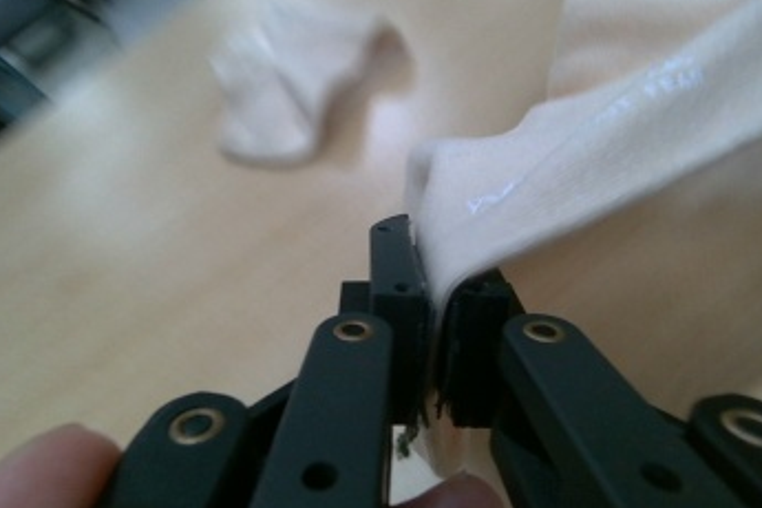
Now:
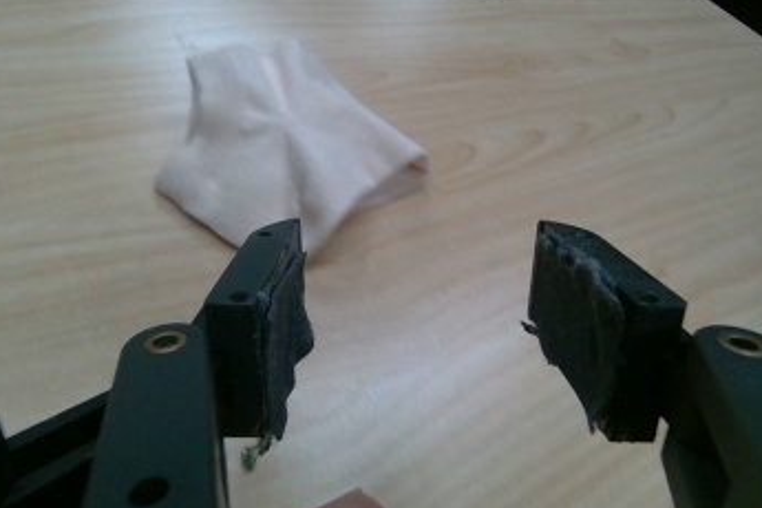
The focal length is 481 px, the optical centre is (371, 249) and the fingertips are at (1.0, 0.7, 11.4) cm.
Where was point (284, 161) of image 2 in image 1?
[280, 89]
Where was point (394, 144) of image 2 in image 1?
[351, 28]
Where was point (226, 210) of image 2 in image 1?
[260, 144]
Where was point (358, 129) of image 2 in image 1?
[325, 34]
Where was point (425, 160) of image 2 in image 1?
[386, 23]
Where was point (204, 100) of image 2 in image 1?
[224, 83]
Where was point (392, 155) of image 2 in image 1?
[354, 36]
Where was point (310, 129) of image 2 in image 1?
[291, 58]
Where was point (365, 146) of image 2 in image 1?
[337, 41]
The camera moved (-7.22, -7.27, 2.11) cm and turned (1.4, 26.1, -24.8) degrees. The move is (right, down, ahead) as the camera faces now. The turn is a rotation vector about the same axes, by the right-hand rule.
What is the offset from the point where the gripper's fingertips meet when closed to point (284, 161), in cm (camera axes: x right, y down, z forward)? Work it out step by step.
Same point in image 1: (280, 89)
Lens distortion: small
Without the rotation = (280, 89) rotated by (-1.4, -26.1, 24.8) degrees = (118, -4)
Parallax in x = 118 - 284 = -166 px
Pixels from centre = 118 - 371 = -253 px
Depth = (focal length × move right - pixels from centre × move ahead) / parallax = (481 × (-7.22) - (-253) × 2.11) / (-166) = (-3472.82 - (-533.83)) / (-166) = -2938.99 / (-166) = 17.7 cm
Right of the camera = (x - centre x) × depth / focal length = (284 - 371) × 17.7 / 481 = -3.2 cm
Down from the camera = (y - centre y) × depth / focal length = (161 - 249) × 17.7 / 481 = -3.2 cm
From the fingertips = (right, down, depth) - fingertips = (-3.2, -3.2, 17.7) - (1.0, 0.7, 11.4) = (-4.2, -3.9, 6.3) cm
Between the fingers? no
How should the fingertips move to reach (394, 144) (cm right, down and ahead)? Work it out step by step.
Same point in image 1: (351, 28)
Lens distortion: small
Without the rotation = (351, 28) rotated by (-1.4, -26.1, 24.8) degrees = (226, -12)
Parallax in x = 226 - 394 = -168 px
Pixels from centre = 226 - 371 = -145 px
Depth = (focal length × move right - pixels from centre × move ahead) / parallax = (481 × (-7.22) - (-145) × 2.11) / (-168) = (-3472.82 - (-305.95)) / (-168) = -3166.87 / (-168) = 18.9 cm
Right of the camera = (x - centre x) × depth / focal length = (394 - 371) × 18.9 / 481 = 0.9 cm
Down from the camera = (y - centre y) × depth / focal length = (144 - 249) × 18.9 / 481 = -4.1 cm
From the fingertips = (right, down, depth) - fingertips = (0.9, -4.1, 18.9) - (1.0, 0.7, 11.4) = (-0.1, -4.8, 7.5) cm
Between the fingers? no
